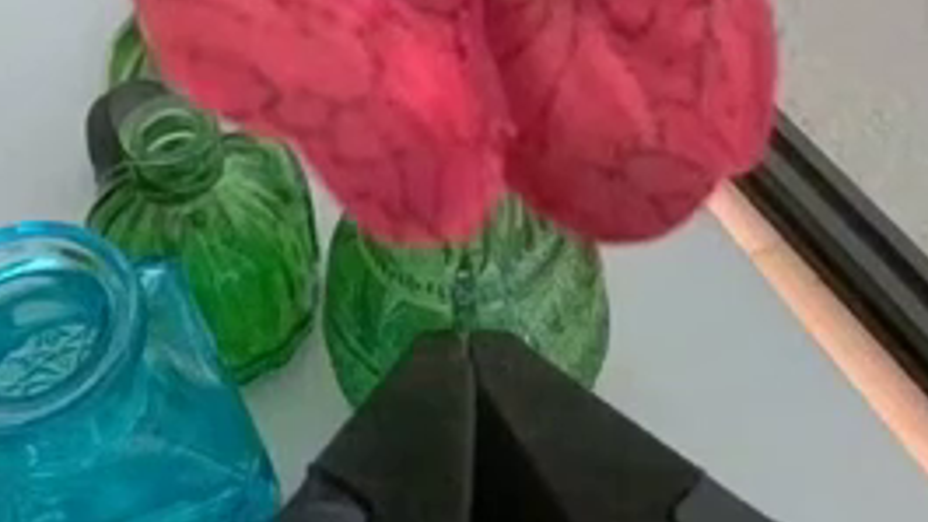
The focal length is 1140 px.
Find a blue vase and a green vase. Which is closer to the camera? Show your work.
Blue vase: at (89, 446), depth ≈ 21.1 cm
Green vase: at (516, 282), depth ≈ 25.4 cm
Comparison: 21.1 < 25.4
Closer to the camera: blue vase
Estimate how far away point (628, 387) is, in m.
0.338
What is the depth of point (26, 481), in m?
0.210
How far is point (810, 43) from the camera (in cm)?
174.0
